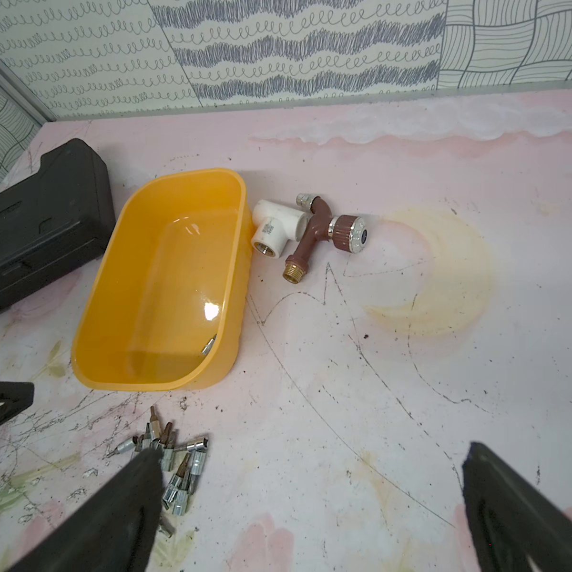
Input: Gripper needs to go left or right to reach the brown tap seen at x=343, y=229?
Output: Right, judging by the image.
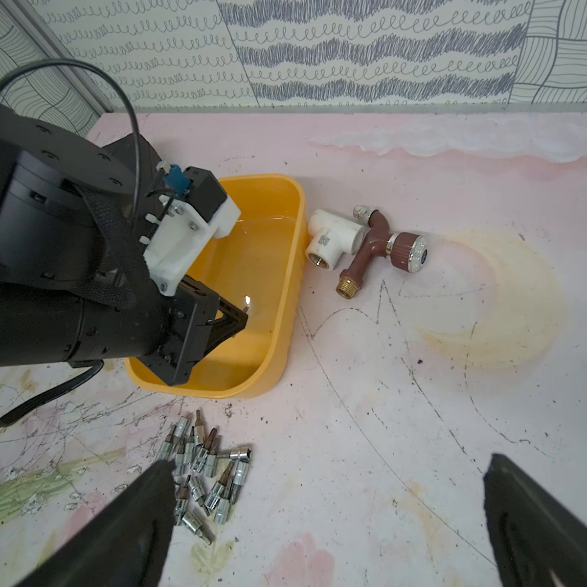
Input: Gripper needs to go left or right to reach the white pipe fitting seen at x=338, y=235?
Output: Right, judging by the image.
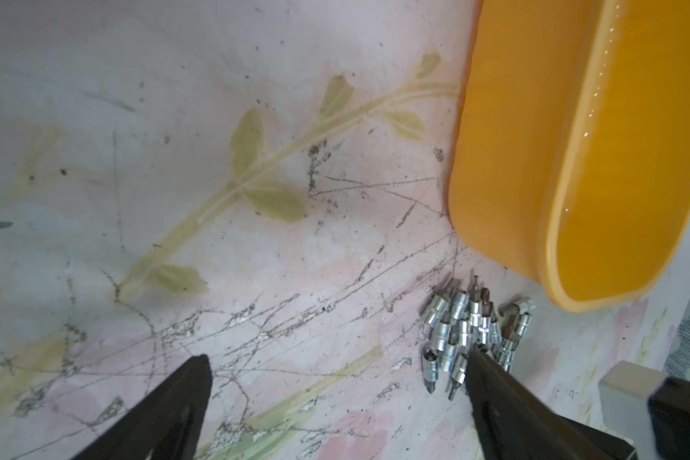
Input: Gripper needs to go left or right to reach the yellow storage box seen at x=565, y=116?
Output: Right, judging by the image.
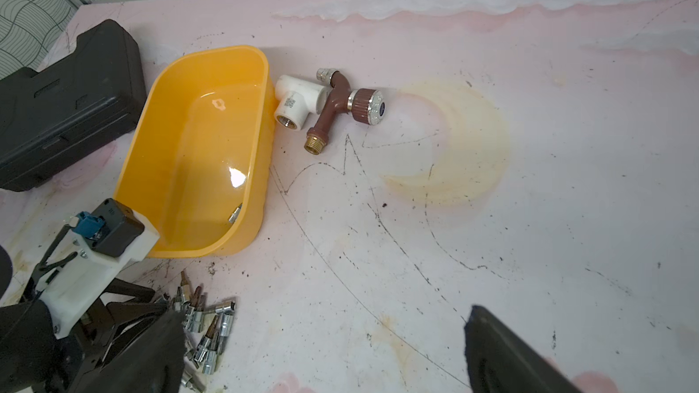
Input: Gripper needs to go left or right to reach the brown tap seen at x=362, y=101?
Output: Right, judging by the image.
